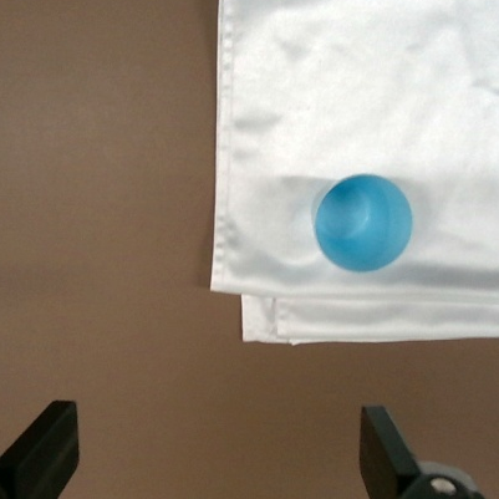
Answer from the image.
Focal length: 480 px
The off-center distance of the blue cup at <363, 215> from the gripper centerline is 4 in right.
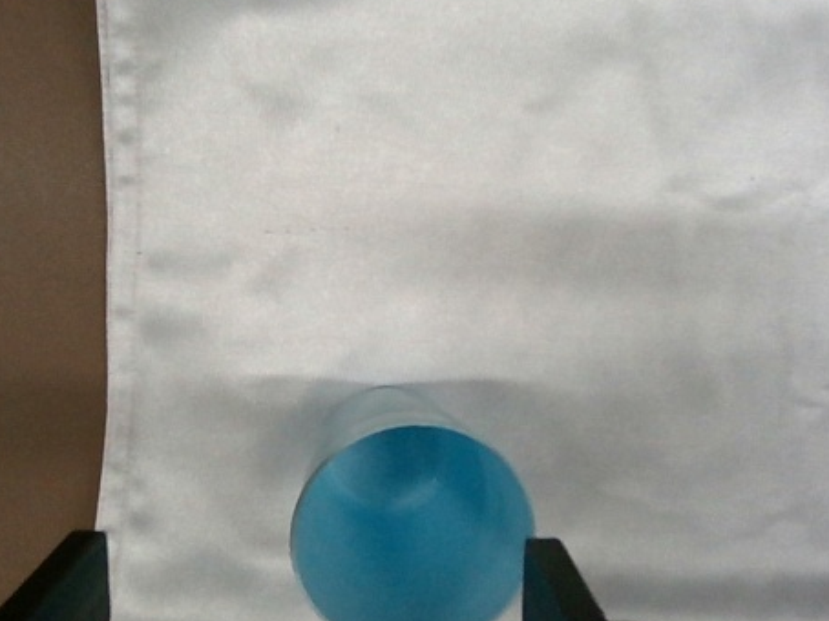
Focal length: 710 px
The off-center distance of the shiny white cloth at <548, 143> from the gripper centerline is 3 in right.
